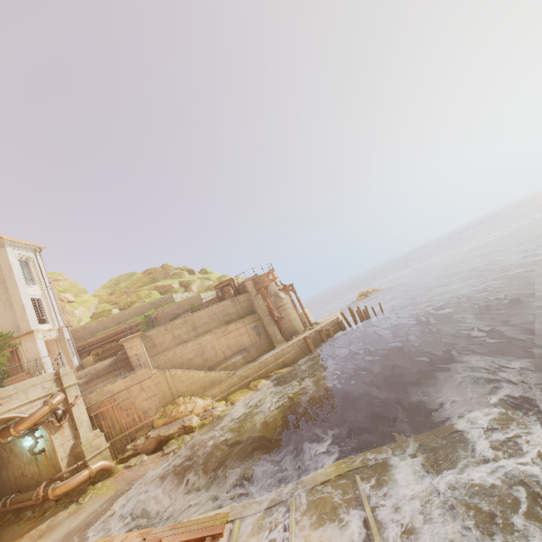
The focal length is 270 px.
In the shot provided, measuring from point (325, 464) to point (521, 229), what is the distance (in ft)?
206

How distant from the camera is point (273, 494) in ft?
24.5

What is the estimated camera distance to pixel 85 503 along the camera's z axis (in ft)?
42.2

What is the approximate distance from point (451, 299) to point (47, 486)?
30.1 meters

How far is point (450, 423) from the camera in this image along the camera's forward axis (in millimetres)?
7359

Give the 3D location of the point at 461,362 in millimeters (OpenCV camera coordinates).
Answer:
(8528, 4084, 12156)

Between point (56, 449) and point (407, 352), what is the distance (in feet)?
64.7

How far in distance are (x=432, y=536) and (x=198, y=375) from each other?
1685 centimetres

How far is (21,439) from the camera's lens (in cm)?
1495

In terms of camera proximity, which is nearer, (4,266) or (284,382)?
(284,382)

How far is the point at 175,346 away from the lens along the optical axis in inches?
862

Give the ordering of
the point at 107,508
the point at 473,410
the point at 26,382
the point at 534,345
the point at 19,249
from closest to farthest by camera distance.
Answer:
the point at 473,410, the point at 534,345, the point at 107,508, the point at 26,382, the point at 19,249

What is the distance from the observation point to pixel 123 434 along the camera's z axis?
16.1 meters

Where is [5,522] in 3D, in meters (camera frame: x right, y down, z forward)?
(-13.87, 13.16, 14.16)

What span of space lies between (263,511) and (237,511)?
2.79 ft

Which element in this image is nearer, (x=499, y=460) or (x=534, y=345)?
(x=499, y=460)

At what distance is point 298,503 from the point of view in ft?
22.2

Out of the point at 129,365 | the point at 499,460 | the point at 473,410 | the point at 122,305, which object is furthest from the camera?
the point at 122,305

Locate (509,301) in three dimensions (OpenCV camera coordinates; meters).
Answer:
(14.69, 1.91, 16.70)

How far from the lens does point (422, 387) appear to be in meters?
11.6

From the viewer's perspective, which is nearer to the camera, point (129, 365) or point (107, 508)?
point (107, 508)

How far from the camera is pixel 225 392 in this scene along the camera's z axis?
1950cm

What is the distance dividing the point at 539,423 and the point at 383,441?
4.40m
